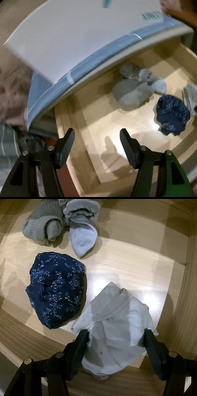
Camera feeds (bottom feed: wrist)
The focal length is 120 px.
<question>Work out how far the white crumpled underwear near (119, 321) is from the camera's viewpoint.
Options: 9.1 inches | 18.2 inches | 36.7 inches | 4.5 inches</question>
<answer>4.5 inches</answer>
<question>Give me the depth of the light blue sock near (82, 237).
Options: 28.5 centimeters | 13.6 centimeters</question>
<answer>13.6 centimeters</answer>
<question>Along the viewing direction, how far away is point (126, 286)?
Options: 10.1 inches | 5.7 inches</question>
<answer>5.7 inches</answer>
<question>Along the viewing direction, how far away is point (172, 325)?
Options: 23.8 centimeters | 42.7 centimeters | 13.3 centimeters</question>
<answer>13.3 centimeters</answer>
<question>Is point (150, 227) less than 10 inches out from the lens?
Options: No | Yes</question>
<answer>Yes</answer>
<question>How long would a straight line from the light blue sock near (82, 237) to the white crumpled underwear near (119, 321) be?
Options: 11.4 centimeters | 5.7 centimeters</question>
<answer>11.4 centimeters</answer>
